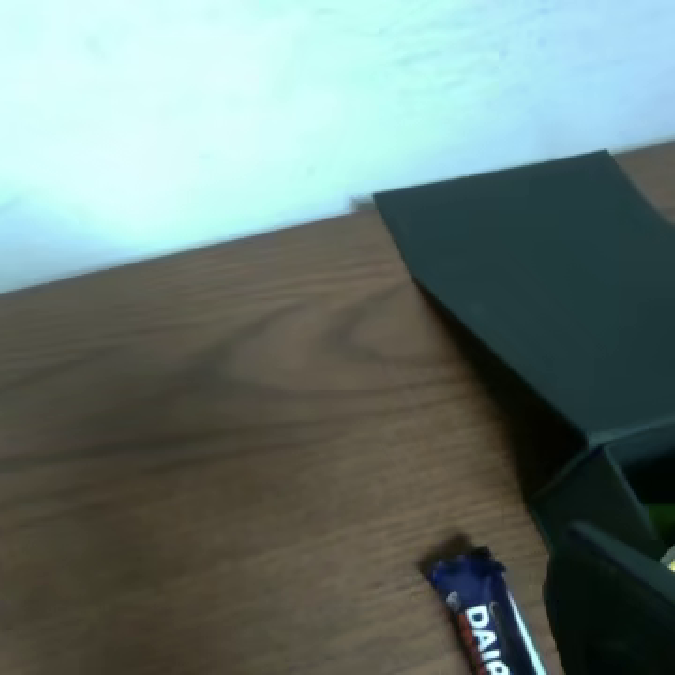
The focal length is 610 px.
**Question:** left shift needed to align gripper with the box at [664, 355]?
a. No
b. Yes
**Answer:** a. No

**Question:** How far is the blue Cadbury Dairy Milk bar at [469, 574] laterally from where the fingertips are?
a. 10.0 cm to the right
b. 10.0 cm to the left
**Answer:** a. 10.0 cm to the right

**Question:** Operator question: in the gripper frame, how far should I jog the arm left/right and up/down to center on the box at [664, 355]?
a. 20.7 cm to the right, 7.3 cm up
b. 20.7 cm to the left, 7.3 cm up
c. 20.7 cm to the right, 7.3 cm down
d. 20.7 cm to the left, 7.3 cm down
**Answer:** c. 20.7 cm to the right, 7.3 cm down

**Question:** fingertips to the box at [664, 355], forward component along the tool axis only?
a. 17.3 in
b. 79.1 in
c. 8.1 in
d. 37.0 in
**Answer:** c. 8.1 in

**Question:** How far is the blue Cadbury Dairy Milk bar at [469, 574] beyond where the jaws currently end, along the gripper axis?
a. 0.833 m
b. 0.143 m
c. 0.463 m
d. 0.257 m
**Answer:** b. 0.143 m

